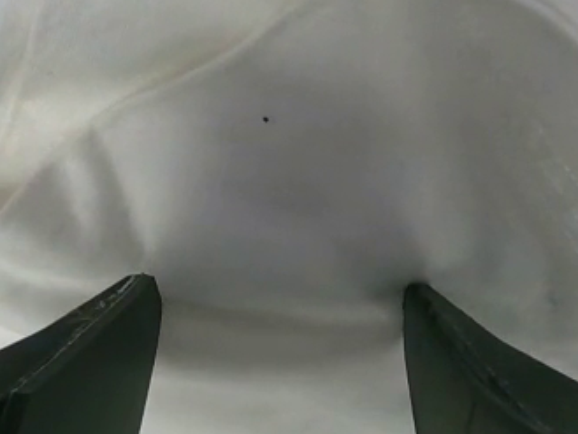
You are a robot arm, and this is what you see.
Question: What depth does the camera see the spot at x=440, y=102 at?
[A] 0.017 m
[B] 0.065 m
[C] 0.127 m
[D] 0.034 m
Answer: C

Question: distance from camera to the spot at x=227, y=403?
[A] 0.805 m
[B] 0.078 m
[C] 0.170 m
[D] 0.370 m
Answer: C

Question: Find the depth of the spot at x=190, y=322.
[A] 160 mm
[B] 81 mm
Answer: A

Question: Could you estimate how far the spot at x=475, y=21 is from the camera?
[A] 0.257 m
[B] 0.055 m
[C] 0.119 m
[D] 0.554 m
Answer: C

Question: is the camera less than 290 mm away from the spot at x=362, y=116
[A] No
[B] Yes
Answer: B

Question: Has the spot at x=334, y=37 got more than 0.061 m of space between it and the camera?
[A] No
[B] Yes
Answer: B

